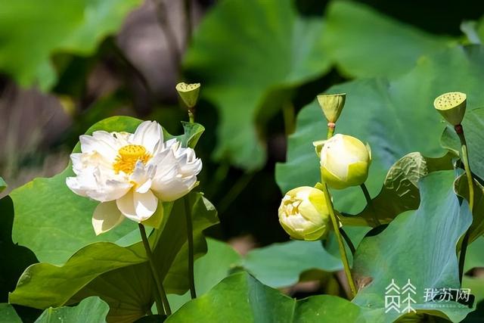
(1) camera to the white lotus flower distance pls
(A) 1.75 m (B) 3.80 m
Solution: (A) 1.75 m
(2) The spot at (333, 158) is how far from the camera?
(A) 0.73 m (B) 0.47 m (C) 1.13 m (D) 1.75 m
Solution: (D) 1.75 m
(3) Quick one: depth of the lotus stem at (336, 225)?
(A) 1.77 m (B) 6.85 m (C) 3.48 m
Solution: (A) 1.77 m
